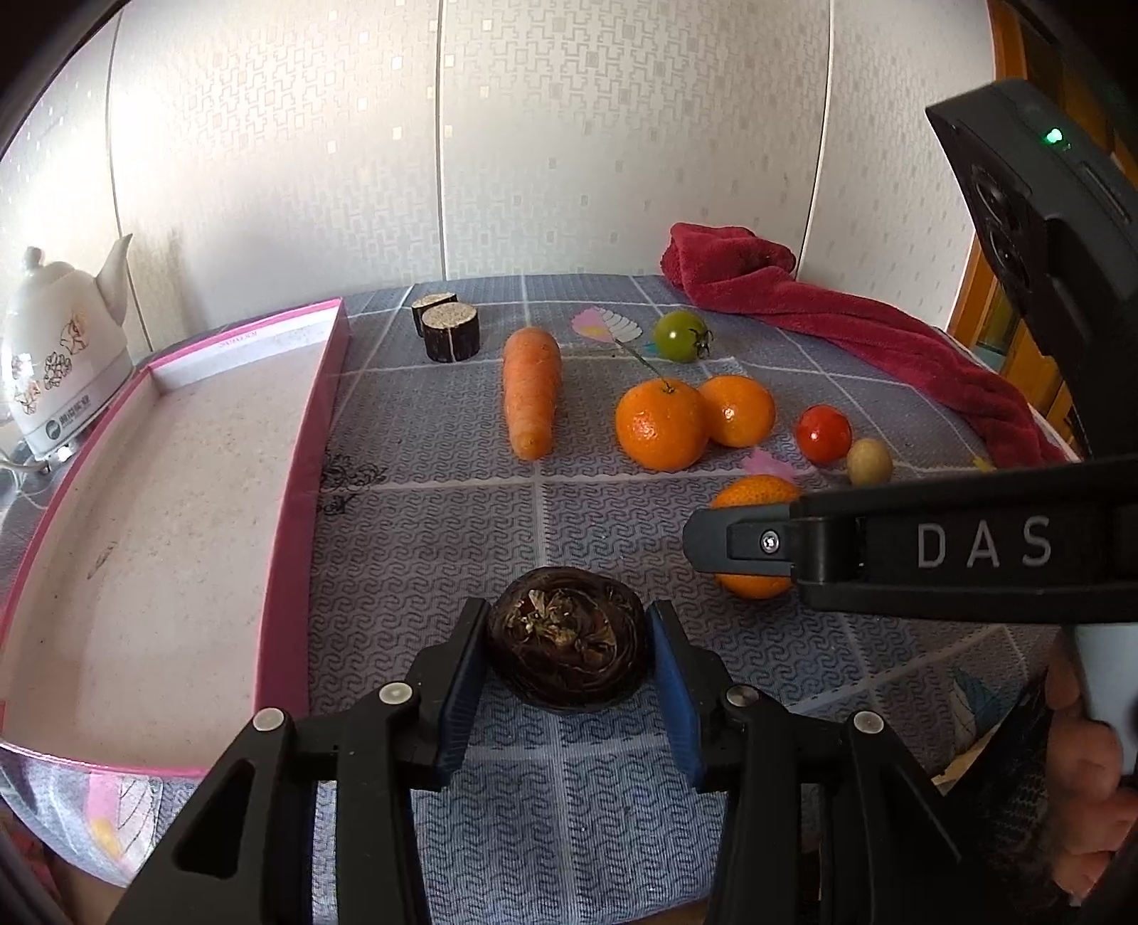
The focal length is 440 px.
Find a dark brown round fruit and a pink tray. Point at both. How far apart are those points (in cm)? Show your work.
Dark brown round fruit: at (566, 649), depth ≈ 9.7 cm
Pink tray: at (294, 497), depth ≈ 13.2 cm
Gap in the image plane ≈ 10.1 cm
Depth gap = 13.2 − 9.7 = 3.5 cm
Straight-line distance = √(gap in the image plane² + depth gap²) = √(10.1² + 3.5²) = 10.7 cm
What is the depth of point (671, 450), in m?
0.167
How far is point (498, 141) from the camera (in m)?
0.290
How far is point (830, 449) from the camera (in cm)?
17.7
